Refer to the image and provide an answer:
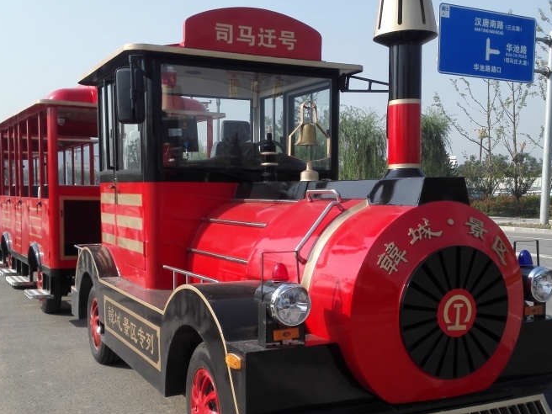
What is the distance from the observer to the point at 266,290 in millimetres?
2992

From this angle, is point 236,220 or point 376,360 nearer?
point 376,360

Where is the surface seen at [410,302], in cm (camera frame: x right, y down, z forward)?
(62, 44, 308)

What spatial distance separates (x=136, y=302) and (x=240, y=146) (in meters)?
1.36

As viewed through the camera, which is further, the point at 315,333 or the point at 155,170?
the point at 155,170

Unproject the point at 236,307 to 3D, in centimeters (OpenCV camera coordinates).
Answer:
(-19, 50, 330)

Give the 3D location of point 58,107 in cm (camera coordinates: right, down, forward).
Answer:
(-255, -116, 805)

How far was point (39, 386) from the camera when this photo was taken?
5327 mm

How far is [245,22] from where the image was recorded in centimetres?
499

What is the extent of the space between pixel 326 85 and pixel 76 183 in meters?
4.39

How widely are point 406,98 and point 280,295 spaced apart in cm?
138

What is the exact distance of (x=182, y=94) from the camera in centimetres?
478

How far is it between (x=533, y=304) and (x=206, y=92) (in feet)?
8.59

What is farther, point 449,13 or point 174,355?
point 449,13

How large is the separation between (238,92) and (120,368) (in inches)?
104

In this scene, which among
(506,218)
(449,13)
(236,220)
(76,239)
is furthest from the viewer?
(506,218)

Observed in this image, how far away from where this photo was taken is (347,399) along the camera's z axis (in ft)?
10.1

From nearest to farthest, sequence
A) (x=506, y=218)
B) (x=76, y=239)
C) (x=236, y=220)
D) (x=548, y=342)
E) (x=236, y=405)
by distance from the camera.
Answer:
1. (x=236, y=405)
2. (x=548, y=342)
3. (x=236, y=220)
4. (x=76, y=239)
5. (x=506, y=218)

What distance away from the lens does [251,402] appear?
2.86 m

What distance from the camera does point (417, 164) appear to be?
143 inches

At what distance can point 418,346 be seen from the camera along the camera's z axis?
3.12 metres

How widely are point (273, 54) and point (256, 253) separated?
1.81 meters

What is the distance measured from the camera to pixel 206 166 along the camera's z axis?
4.91 metres
